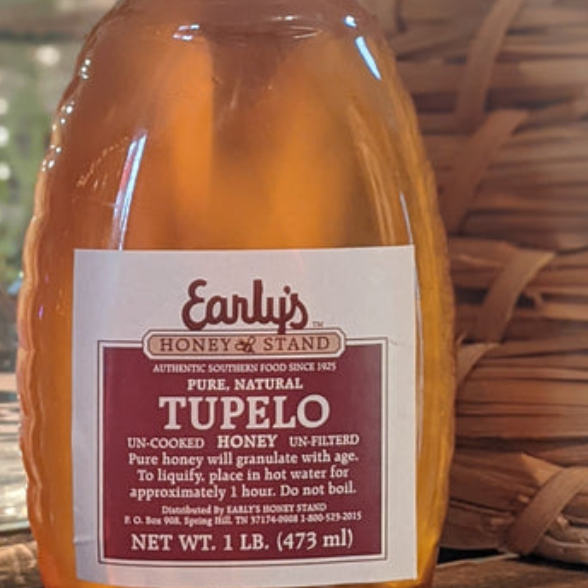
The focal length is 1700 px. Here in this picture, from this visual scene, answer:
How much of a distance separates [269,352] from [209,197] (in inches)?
1.6

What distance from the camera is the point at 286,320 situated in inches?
16.4

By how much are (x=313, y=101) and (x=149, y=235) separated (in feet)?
0.18

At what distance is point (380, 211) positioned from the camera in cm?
43

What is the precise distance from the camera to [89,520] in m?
0.42

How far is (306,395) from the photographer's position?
420 mm

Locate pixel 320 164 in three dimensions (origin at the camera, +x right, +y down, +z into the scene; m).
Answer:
(0.01, -0.03, 0.43)

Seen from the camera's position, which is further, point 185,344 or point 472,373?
point 472,373

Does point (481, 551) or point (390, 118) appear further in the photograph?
point (481, 551)

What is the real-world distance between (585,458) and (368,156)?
142mm

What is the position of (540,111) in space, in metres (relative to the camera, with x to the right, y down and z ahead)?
(0.08, -0.06, 0.53)

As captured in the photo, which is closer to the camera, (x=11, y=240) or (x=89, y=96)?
(x=89, y=96)

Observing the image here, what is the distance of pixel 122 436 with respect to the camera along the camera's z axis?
42 centimetres

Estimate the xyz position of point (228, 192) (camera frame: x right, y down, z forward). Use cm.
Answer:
(-2, -3, 42)

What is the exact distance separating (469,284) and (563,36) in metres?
0.08

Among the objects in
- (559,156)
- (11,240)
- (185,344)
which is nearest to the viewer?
(185,344)

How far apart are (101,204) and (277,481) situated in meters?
0.08

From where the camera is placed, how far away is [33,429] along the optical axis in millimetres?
445

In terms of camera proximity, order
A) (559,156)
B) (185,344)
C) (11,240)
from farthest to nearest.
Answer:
(11,240) → (559,156) → (185,344)

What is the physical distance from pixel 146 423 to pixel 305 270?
0.18 ft

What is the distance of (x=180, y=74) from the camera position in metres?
0.43

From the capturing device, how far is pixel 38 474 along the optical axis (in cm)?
44

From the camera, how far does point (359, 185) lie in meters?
0.43
